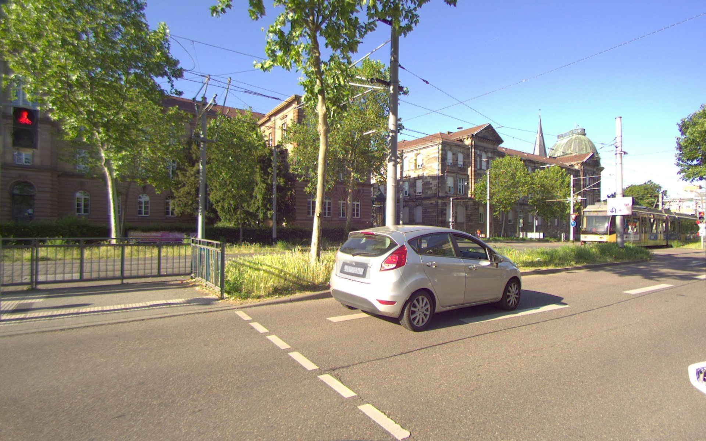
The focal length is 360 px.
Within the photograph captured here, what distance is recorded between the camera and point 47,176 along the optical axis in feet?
124

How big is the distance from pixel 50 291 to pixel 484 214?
63.6 meters

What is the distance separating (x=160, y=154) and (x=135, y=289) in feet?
62.0

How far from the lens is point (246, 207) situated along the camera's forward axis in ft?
129

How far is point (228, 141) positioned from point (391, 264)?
25.9m

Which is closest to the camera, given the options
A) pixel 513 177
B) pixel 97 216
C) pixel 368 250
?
pixel 368 250

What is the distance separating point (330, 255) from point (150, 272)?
281 inches

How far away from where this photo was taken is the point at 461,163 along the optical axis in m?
62.1

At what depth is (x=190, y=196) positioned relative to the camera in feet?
147

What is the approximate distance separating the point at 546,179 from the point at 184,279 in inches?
2514

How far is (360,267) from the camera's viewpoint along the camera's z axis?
186 inches

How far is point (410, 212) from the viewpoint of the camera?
210 feet

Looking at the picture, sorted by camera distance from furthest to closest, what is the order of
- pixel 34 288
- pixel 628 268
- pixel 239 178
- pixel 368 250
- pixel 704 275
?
pixel 239 178, pixel 628 268, pixel 704 275, pixel 34 288, pixel 368 250

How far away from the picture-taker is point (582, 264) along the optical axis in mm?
13893

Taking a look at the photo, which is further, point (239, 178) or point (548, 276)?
point (239, 178)

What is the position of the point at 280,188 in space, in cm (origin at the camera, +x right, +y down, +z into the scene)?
(-832, -370, 4012)

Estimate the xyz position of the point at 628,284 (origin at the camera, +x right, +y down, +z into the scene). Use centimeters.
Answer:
(733, 158, 972)

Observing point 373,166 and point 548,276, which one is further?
point 373,166

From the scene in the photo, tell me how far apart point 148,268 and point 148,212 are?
41.2 m

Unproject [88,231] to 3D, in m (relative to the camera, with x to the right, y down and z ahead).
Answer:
(-17.39, 0.54, 23.57)

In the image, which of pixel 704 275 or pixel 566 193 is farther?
pixel 566 193

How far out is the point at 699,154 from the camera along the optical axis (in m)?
32.8

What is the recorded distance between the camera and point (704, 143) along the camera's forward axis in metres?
31.4
